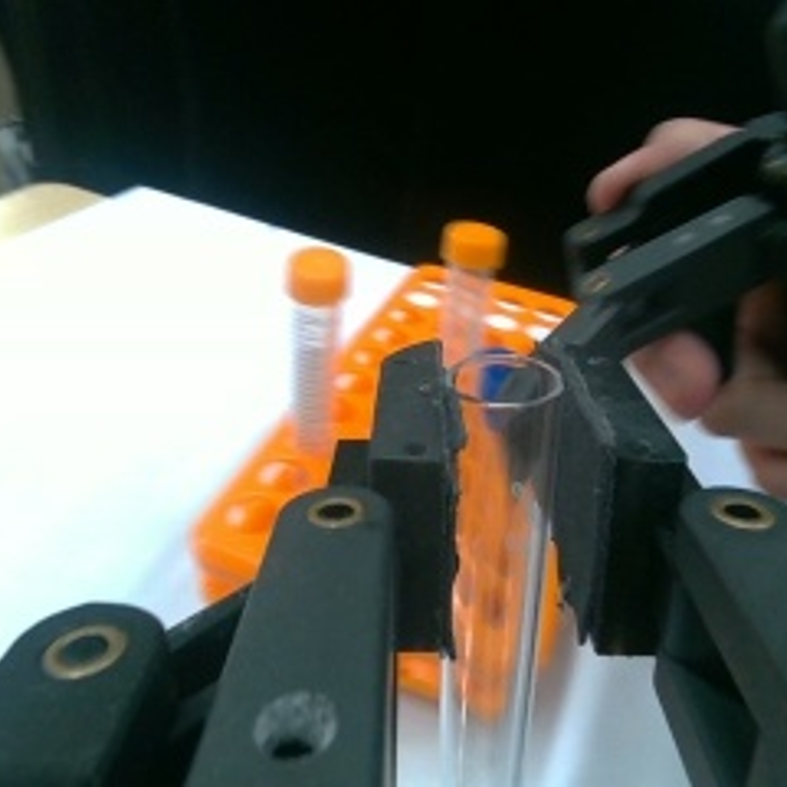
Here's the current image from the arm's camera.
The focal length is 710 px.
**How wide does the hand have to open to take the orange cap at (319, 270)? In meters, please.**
0.018 metres

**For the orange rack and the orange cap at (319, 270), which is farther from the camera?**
the orange rack

